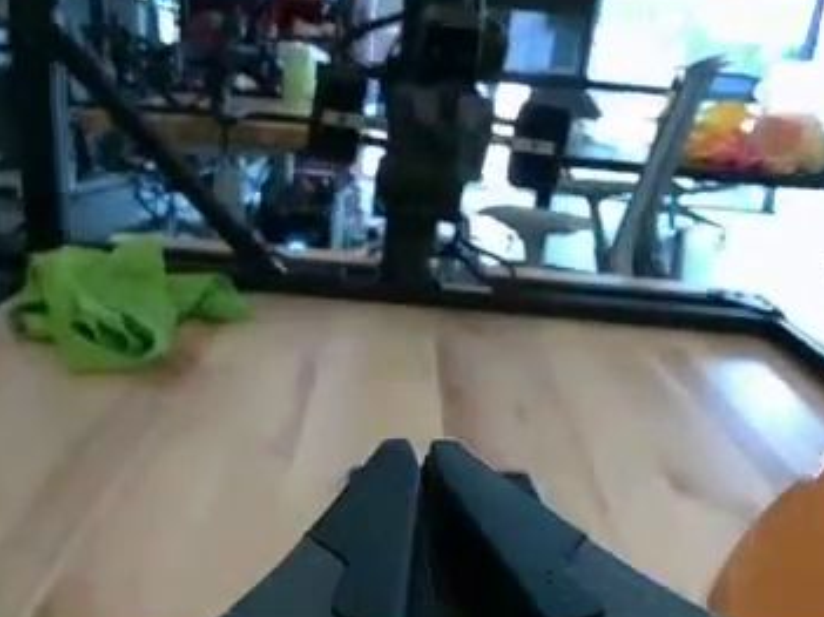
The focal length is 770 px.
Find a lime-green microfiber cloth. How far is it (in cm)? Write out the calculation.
Pixel: (109, 303)
Opposite edges: (12, 322), (233, 287)
Span in pixels = sqrt((233 - 12)**2 + (322 - 287)**2) = 224 px
Real span ~ 19.4 cm
Depth = focal length * real span / span in pixels = 770 * 19.4 / 224 = 66.7 cm
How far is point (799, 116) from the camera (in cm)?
280.2
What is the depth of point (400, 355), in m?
0.638
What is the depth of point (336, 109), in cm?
55.3
